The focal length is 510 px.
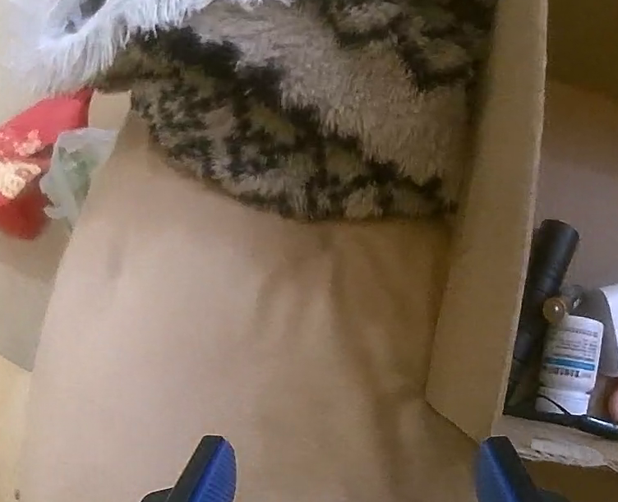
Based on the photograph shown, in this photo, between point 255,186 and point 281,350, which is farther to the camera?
point 255,186

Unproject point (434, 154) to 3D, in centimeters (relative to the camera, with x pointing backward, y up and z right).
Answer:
(-21.7, 4.3, 5.5)

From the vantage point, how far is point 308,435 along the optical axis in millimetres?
196

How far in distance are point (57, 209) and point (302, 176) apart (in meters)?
0.53

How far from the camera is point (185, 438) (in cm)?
19.6

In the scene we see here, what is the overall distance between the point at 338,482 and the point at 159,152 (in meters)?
0.20

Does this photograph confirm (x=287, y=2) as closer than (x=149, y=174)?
Yes

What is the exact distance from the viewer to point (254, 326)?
0.724ft

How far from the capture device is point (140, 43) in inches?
8.69

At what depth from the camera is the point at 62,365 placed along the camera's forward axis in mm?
216

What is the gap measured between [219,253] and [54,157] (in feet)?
1.67

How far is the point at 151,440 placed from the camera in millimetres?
196

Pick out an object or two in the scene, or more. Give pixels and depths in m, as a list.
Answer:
- open cardboard box [526, 99]: 0.138 m
- furry black-and-white blanket [296, 25]: 0.212 m
- red bag [12, 168]: 0.753 m
- small white bottle [571, 361]: 0.188 m
- black flashlight [546, 279]: 0.202 m

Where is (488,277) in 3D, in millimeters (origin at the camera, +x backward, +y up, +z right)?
(-150, -8, 56)

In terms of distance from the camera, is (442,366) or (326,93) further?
(326,93)

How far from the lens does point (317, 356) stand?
0.21m

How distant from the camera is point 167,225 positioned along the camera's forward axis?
25.1 centimetres

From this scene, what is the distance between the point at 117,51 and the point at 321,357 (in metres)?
0.18
